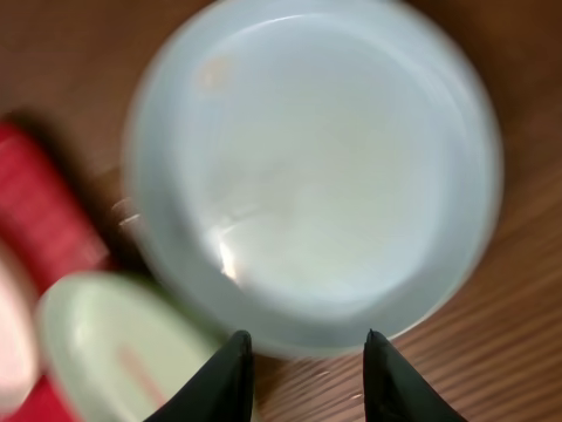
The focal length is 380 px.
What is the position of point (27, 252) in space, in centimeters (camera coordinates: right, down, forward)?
(-20.0, 3.3, 31.4)

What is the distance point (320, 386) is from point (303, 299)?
0.212 ft

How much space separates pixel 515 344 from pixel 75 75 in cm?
31.1

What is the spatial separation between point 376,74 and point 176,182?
0.137m

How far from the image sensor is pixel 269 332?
25.0cm

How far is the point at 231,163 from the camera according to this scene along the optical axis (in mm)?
228

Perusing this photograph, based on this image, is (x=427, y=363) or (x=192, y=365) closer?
(x=427, y=363)

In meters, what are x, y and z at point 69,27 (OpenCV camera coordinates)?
(-0.132, -0.115, 0.247)

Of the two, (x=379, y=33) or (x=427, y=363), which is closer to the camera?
(x=379, y=33)

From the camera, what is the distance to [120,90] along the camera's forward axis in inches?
9.66

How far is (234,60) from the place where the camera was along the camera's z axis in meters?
0.210

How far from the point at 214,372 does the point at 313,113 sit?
15.8 centimetres

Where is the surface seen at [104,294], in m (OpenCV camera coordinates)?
(-0.132, 0.063, 0.295)

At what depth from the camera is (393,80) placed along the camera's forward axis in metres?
0.183

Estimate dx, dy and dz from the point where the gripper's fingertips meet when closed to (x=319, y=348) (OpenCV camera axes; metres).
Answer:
(0.018, 0.052, 0.143)

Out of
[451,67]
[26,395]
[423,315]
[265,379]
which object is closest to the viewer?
[451,67]

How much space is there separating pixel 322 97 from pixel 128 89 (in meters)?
0.126

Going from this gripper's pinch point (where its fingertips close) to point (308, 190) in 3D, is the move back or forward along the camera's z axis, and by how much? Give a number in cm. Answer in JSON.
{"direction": "forward", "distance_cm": 12.0}

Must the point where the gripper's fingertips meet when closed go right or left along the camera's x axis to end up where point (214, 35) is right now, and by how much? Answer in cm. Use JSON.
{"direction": "left", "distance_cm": 4.2}

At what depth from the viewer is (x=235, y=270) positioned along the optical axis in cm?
24.4

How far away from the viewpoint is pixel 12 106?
11.07 inches

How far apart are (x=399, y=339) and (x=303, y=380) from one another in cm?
7.4

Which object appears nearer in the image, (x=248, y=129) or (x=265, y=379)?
(x=248, y=129)

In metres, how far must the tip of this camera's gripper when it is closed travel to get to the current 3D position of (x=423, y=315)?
0.133

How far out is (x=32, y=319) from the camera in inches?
12.94

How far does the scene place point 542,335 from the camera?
0.624 ft

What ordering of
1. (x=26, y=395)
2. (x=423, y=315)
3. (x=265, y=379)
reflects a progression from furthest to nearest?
(x=26, y=395) > (x=265, y=379) > (x=423, y=315)
